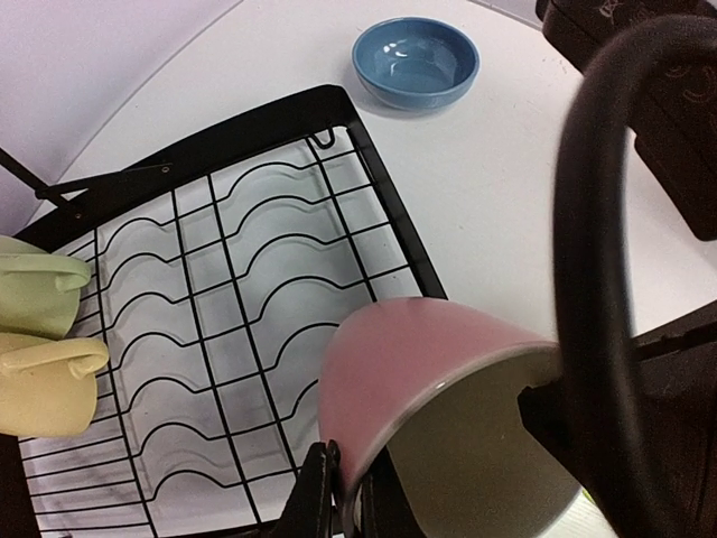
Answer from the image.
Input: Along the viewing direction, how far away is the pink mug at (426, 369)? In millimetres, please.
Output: The depth is 83 millimetres.
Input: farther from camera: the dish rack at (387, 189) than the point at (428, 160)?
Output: no
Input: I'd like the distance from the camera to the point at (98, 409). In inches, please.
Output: Close to 9.9 inches.
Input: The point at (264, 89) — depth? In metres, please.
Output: Maybe 0.364 metres.
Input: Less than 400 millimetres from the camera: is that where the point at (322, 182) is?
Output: yes
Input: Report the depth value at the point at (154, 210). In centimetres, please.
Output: 30.2 centimetres from the camera.
